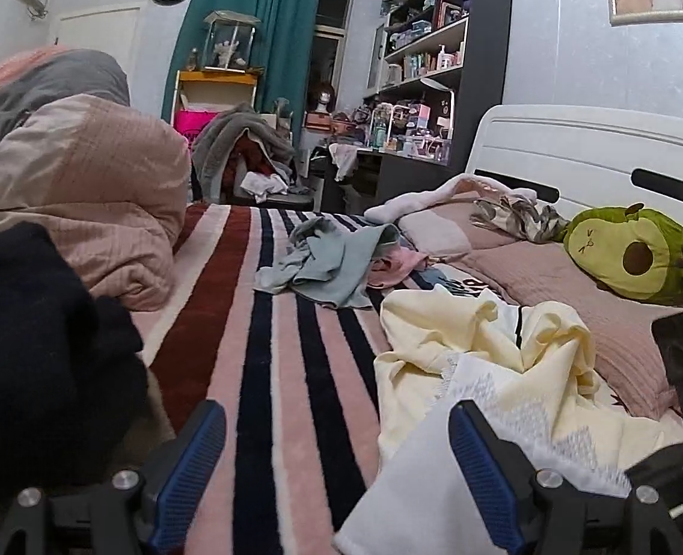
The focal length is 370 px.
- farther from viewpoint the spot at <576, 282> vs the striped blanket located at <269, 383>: spot at <576, 282>
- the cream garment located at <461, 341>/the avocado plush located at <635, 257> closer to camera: cream garment
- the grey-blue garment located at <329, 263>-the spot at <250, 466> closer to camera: spot at <250, 466>
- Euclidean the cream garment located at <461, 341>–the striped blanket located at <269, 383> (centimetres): 25.0
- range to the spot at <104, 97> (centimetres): 54.9
